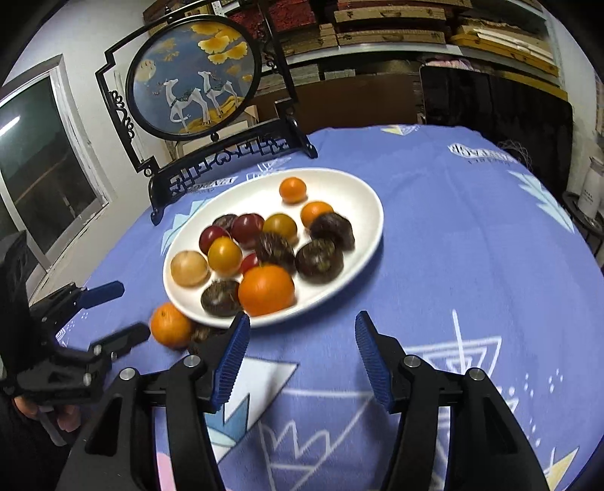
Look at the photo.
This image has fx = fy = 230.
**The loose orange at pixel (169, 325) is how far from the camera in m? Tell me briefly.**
Around 0.175 meters.

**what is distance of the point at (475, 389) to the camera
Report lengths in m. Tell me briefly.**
0.055 meters or so.

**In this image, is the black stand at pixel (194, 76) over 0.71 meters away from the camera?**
no

